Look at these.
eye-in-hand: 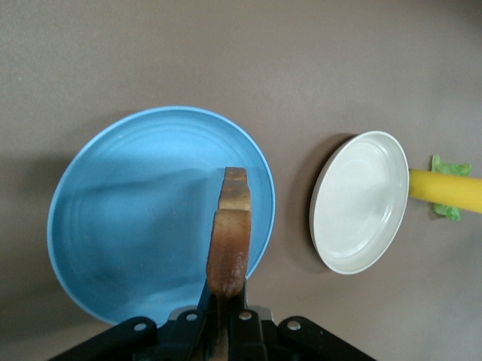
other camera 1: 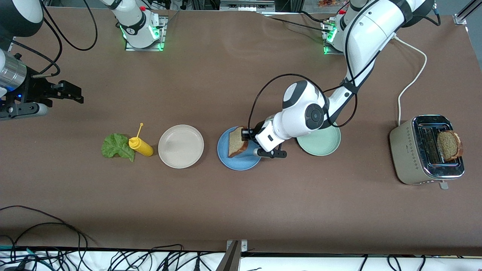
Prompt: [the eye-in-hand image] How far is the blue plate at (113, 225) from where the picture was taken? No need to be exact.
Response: 24 cm.

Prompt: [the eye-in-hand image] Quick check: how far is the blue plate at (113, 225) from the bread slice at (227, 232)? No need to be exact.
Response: 14 cm.

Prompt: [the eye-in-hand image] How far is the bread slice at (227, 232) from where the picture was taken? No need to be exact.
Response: 14 cm.

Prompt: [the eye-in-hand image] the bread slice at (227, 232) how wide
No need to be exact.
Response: 2 cm.

